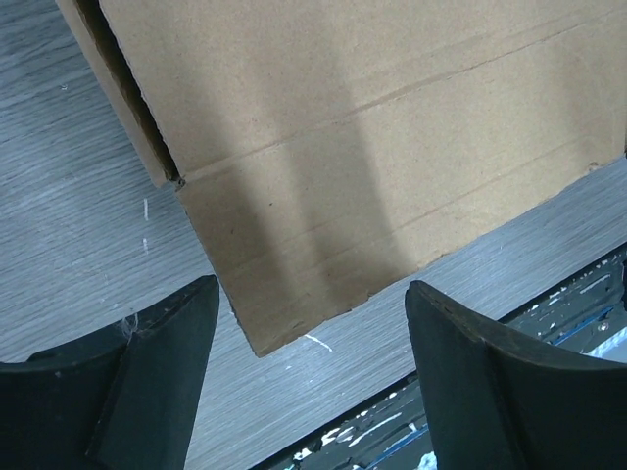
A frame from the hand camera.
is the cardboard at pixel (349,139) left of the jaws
nope
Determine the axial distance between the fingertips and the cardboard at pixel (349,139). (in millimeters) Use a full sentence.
Looking down the gripper's axis, the fingertips are behind the cardboard at pixel (349,139) by 11 mm.
